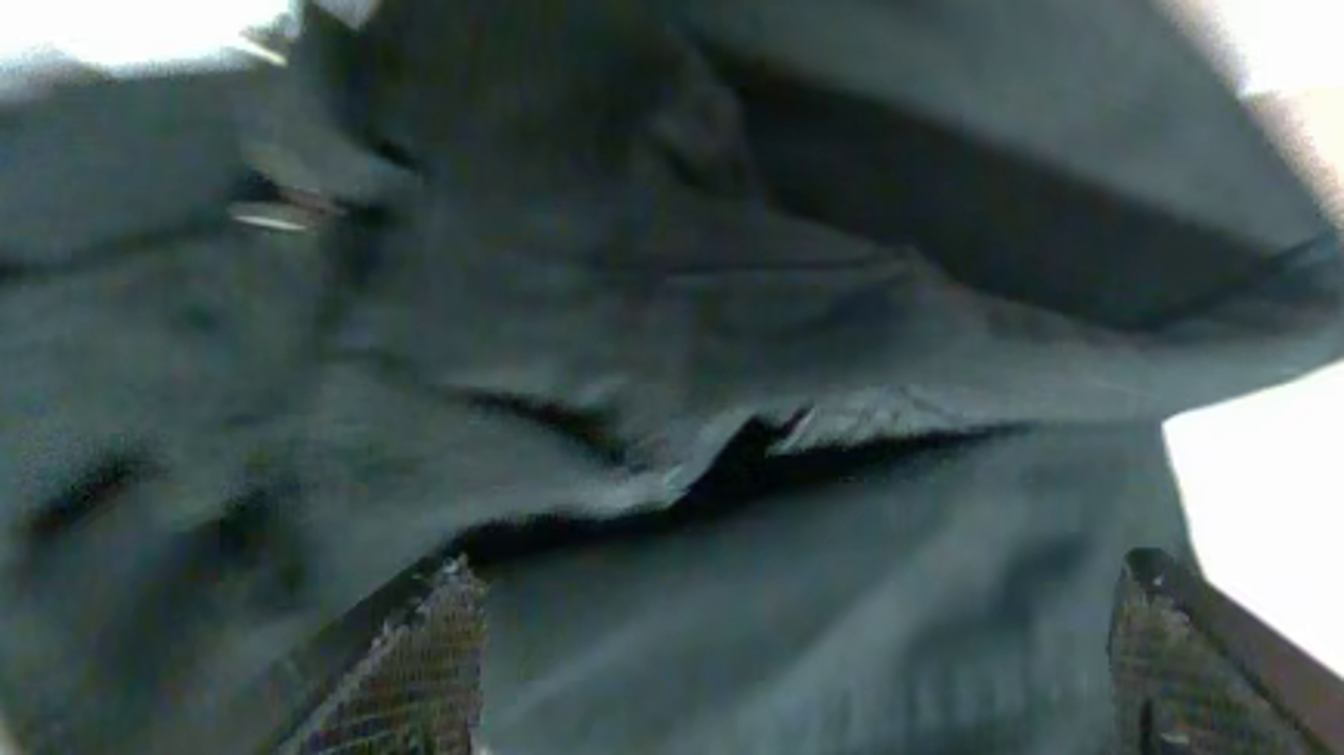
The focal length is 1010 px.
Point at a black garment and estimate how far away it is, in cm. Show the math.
Location: (797, 211)
Opposite edges: (0, 704), (1209, 70)
Span in the image = √((1209 − 0)² + (704 − 70)²) = 1365 px
True span ≈ 36.2 cm
Distance from the camera = focal length × true span ÷ span in the image = 1010 × 36.2 ÷ 1365 = 26.8 cm
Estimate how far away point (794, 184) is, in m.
0.28
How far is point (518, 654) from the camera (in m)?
0.24
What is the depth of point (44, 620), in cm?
25.0
